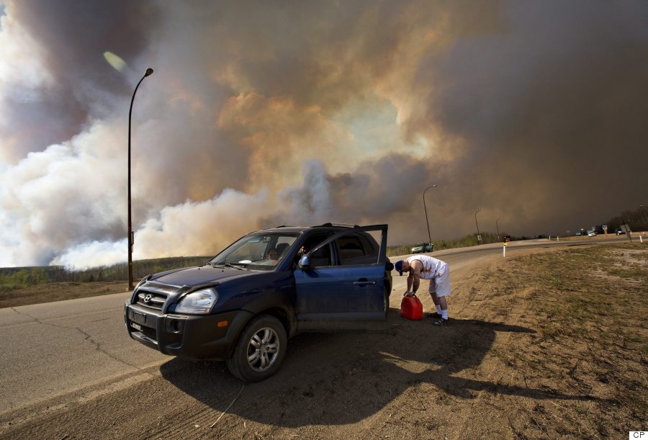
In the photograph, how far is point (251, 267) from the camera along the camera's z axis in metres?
4.05

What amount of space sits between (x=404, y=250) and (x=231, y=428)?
4039cm

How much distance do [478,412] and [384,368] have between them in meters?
1.20

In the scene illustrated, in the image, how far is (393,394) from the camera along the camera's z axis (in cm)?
311

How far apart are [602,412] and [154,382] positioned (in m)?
4.55

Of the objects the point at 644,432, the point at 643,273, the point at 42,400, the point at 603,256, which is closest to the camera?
the point at 644,432

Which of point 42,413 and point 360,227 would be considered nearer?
point 42,413

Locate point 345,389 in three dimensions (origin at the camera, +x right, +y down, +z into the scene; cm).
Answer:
(24, 184, 323)

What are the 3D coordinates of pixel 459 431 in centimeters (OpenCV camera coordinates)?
(115, 179, 252)

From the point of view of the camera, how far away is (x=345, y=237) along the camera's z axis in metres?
4.77

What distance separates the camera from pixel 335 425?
2.63 metres

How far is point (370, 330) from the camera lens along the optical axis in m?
3.88

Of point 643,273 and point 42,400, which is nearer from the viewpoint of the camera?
point 42,400

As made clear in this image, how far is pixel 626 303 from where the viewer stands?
6590 mm

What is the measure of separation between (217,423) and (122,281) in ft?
62.6

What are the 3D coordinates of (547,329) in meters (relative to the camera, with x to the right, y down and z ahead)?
(3.83, 1.87, 5.11)

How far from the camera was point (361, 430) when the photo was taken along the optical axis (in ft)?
8.34

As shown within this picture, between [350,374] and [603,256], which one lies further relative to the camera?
[603,256]

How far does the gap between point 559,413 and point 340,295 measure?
2.43 meters

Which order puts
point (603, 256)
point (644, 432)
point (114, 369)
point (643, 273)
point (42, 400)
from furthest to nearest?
point (603, 256), point (643, 273), point (114, 369), point (42, 400), point (644, 432)

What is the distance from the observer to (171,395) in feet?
10.3

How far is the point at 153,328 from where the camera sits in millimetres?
3178

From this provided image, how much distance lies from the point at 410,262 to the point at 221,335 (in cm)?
394
